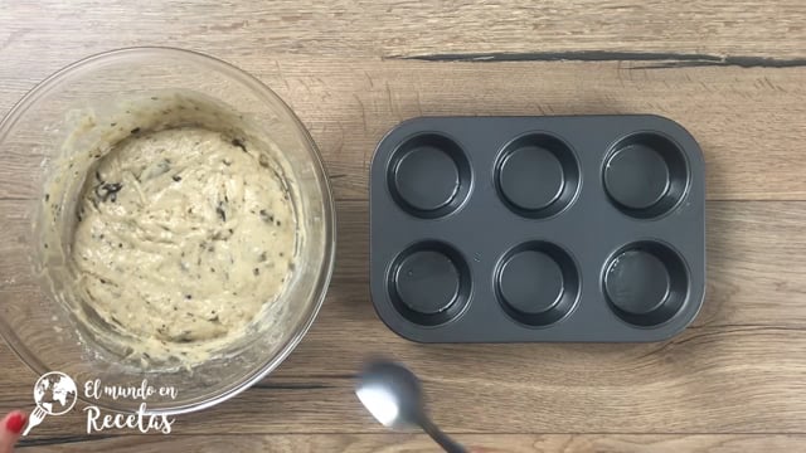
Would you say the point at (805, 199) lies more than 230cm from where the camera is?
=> no
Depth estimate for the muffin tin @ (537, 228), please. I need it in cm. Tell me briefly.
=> Measured from the camera, the muffin tin @ (537, 228) is 102.2cm away.
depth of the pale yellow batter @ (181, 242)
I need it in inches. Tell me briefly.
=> Looking through the camera, the pale yellow batter @ (181, 242) is about 39.1in away.
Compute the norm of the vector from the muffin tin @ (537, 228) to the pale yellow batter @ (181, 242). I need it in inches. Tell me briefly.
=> Straight-line distance, the muffin tin @ (537, 228) to the pale yellow batter @ (181, 242): 11.2in.
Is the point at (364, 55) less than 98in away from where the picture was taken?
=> yes
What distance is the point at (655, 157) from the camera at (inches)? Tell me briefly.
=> From the lens, the point at (655, 157) is about 41.5in away.
